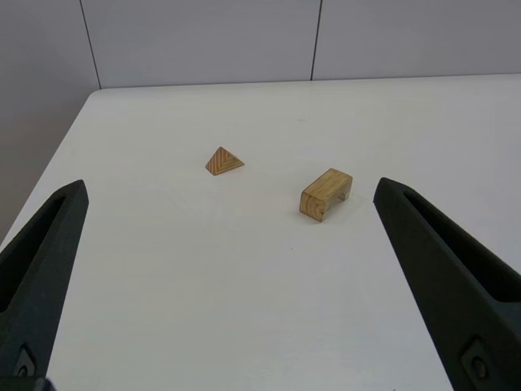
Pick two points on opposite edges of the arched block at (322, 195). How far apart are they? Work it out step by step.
True size ≈ 6.7 cm
Opposite edges: (303, 214), (347, 174)
Size in pixels = sqrt((347 - 303)^2 + (214 - 174)^2) = 59 px
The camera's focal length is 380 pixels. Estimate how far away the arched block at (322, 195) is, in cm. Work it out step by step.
Depth = focal length * true size / size in pixels = 380 * 6.7 / 59 = 43.2 cm
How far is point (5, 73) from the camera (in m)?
0.708
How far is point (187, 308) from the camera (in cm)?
34.5
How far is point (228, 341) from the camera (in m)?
0.318
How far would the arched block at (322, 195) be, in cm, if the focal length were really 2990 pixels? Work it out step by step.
Depth = focal length * true size / size in pixels = 2990 * 6.7 / 59 = 339.5 cm
